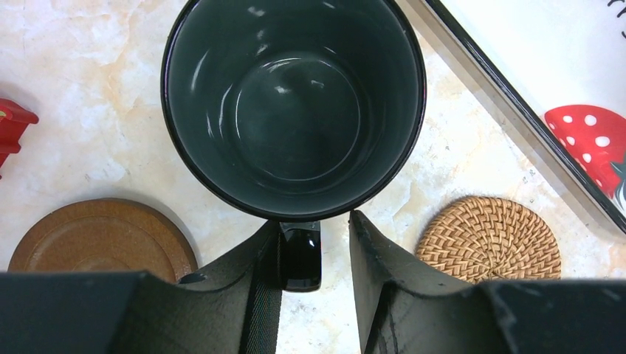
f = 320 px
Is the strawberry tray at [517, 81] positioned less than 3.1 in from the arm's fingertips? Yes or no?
No.
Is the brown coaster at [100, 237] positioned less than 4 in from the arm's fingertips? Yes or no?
No.
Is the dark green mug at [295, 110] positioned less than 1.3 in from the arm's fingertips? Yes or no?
No.
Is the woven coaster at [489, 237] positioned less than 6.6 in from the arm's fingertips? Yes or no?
Yes.
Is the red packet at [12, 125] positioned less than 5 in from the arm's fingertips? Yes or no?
No.
